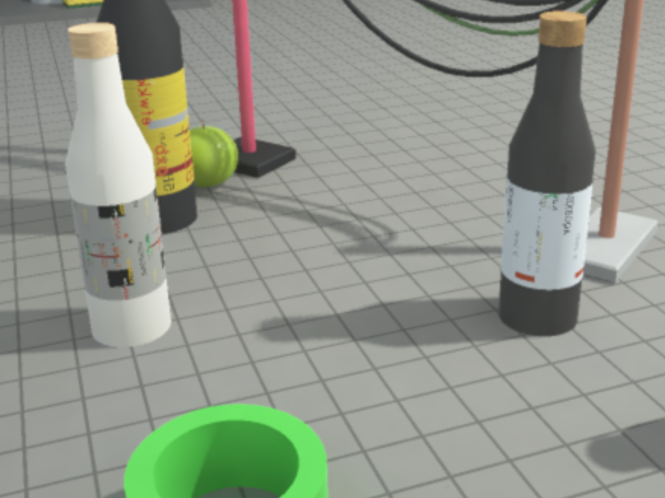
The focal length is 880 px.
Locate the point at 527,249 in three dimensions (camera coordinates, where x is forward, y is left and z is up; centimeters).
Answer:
(62.6, -13.9, 0.0)

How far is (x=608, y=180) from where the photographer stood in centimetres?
74.0

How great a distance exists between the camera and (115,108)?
1.934ft

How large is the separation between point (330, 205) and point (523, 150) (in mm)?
306

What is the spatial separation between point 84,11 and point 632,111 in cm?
109.5

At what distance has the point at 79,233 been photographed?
0.622 meters

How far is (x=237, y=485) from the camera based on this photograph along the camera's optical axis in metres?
0.517

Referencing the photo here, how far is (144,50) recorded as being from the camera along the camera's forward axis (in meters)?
0.745

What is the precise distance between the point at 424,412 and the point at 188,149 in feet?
1.207

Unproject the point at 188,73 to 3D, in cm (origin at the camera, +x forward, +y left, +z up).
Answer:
(133.1, 22.1, 26.9)

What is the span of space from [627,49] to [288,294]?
334 millimetres

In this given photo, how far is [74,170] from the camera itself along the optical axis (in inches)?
23.46

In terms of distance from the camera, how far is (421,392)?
595mm

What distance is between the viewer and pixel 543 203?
606 millimetres

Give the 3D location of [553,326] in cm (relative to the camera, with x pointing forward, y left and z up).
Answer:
(64.9, -16.3, -5.7)

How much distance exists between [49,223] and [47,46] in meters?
0.770

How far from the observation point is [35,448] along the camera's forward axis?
0.552 meters
